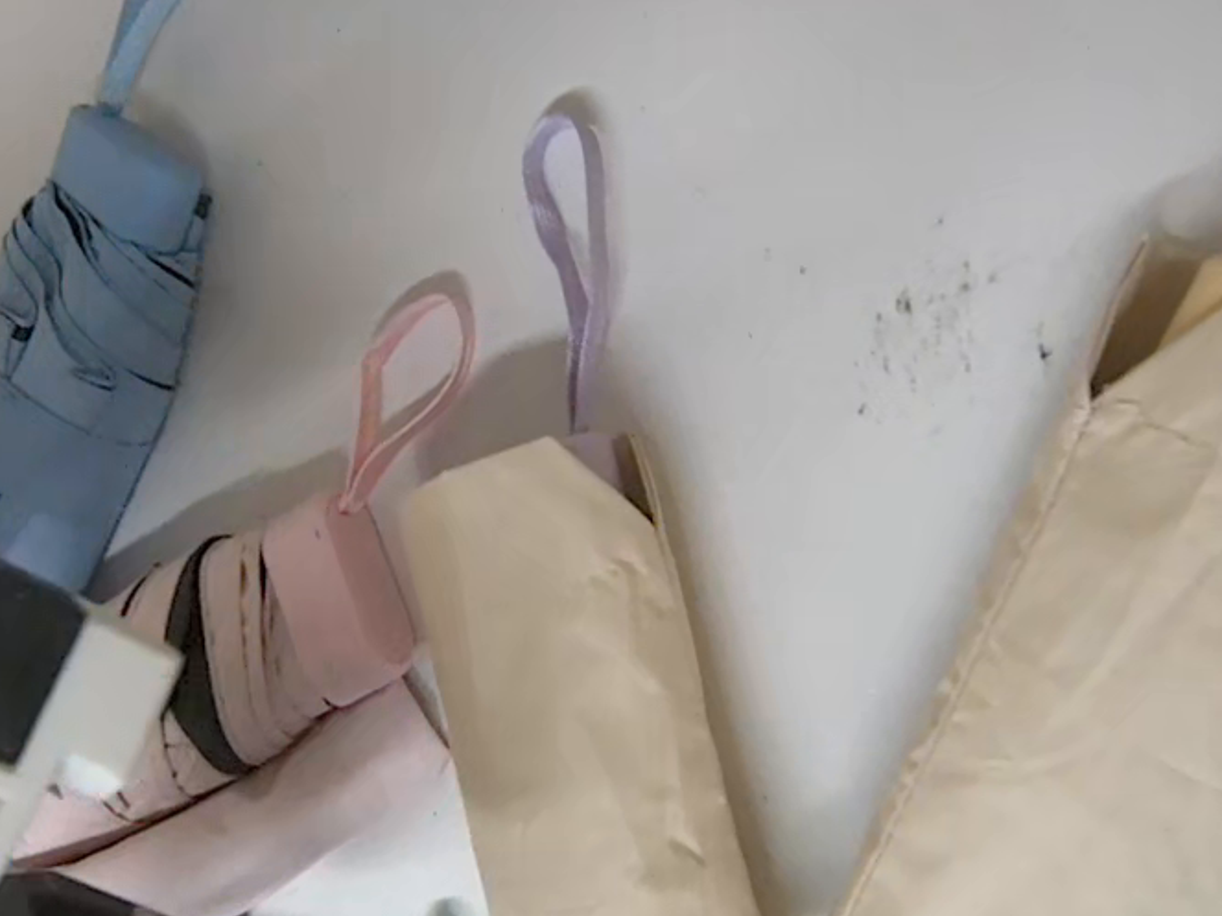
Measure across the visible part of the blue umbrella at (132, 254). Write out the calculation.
Physical size ≈ 6.2 cm
Edge pixels: (19, 212), (197, 279)
Size in pixels = √((197 − 19)² + (279 − 212)²) = 190 px
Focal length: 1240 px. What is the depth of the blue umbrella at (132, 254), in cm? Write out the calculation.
Depth = focal length × physical size ÷ size in pixels = 1240 × 6.2 ÷ 190 = 40.5 cm
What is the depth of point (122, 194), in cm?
36.7
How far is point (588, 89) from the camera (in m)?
0.306
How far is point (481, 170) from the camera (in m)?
0.325
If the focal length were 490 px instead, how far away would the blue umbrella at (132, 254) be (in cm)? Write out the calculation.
Depth = focal length × physical size ÷ size in pixels = 490 × 6.2 ÷ 190 = 16.0 cm
